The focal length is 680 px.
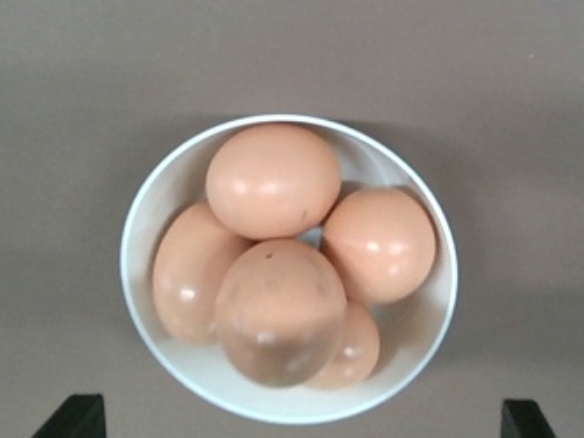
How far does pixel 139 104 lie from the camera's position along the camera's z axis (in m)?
0.280

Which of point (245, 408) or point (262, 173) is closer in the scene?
point (262, 173)

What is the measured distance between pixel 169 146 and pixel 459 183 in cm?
12.0

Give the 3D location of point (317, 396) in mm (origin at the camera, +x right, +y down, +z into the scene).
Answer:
(11, 69, 273)

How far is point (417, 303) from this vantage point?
26.7 centimetres

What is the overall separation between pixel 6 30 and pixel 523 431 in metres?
0.244

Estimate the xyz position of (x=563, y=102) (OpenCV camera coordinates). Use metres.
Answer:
(0.107, -0.045, 0.256)

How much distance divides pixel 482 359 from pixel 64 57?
0.716ft

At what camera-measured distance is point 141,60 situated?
273 millimetres

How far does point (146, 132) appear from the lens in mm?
283

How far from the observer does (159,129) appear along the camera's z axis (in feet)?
0.925

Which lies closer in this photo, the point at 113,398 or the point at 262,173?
the point at 262,173

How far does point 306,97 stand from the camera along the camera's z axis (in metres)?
0.269

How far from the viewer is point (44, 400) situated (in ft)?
1.107

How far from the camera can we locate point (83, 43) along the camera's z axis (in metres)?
0.274

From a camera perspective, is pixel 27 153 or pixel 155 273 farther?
pixel 27 153
